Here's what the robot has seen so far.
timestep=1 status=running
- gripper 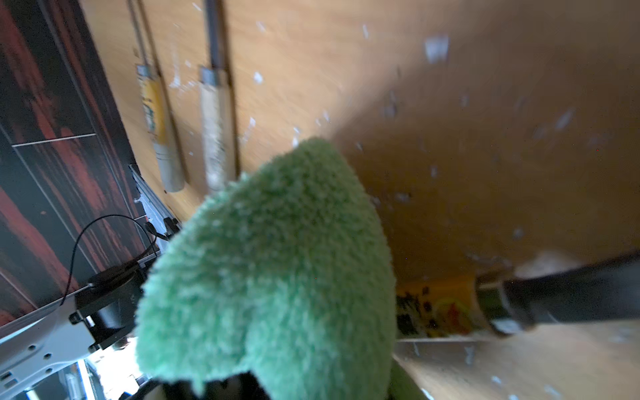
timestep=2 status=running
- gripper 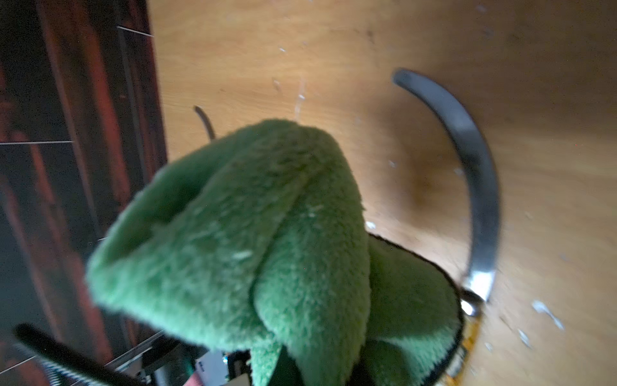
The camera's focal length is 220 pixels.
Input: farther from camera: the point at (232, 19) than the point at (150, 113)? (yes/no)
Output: no
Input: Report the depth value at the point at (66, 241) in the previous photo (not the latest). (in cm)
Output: Close to 53.1 cm.
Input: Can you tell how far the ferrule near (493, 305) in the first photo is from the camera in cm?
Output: 7.4 cm or so.
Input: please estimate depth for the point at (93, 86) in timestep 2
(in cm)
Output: The camera is 47.8 cm from the point at (93, 86) in timestep 2.
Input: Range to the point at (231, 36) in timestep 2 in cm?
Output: Its depth is about 29.1 cm.
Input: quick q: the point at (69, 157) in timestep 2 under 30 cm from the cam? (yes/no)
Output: no
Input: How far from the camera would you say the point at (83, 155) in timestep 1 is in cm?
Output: The camera is 48.9 cm from the point at (83, 155) in timestep 1.
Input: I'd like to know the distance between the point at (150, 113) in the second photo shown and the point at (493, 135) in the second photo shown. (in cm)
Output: Best guess: 70.8 cm.
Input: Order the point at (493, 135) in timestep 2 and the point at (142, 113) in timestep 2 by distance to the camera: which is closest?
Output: Looks like the point at (493, 135) in timestep 2.
